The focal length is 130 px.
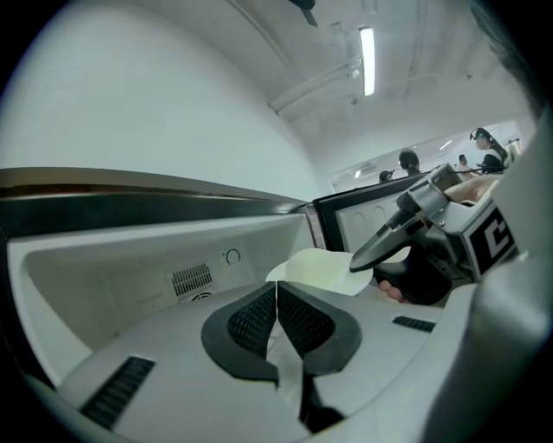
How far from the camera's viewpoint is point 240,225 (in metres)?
0.129

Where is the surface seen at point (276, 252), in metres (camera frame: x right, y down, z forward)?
(0.000, 0.081, 0.326)

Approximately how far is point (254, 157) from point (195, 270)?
27.75 inches

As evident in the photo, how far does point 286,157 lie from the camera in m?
1.283

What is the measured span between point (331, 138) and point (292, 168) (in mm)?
2068

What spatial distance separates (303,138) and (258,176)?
8.356ft

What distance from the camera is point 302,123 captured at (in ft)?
7.157

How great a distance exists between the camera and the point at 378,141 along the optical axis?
2171mm

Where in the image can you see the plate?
[320, 269]

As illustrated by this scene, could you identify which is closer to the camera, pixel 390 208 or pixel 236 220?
pixel 236 220

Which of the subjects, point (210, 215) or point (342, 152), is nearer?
point (210, 215)

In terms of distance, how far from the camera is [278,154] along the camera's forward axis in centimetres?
111.9

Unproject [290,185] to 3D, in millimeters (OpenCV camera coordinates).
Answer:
(132, -315, 1154)

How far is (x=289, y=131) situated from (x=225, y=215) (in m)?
2.166

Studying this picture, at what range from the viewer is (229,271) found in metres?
0.319

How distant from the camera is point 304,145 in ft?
8.296

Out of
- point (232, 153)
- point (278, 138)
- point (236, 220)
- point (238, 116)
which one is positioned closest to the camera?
point (236, 220)

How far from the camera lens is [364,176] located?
13.467ft
